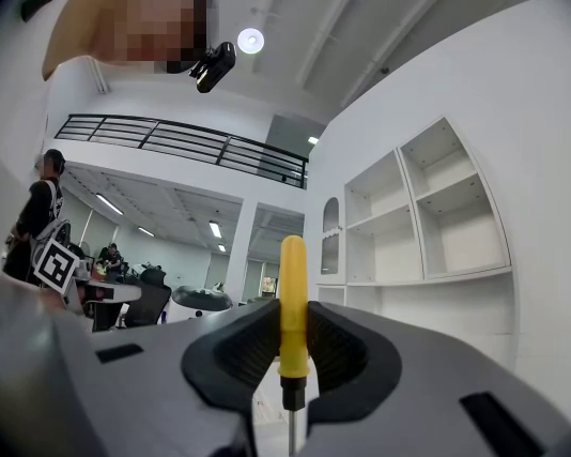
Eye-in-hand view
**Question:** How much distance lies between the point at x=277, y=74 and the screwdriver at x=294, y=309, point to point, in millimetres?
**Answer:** about 5621 millimetres

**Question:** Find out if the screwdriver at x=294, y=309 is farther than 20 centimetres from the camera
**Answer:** no

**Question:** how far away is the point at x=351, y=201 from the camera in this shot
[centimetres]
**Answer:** about 97.2 centimetres

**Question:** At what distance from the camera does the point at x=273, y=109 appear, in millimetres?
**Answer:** about 3371 millimetres

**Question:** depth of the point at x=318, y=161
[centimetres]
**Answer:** about 244.6 centimetres

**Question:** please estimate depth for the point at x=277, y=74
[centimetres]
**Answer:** about 354.1 centimetres

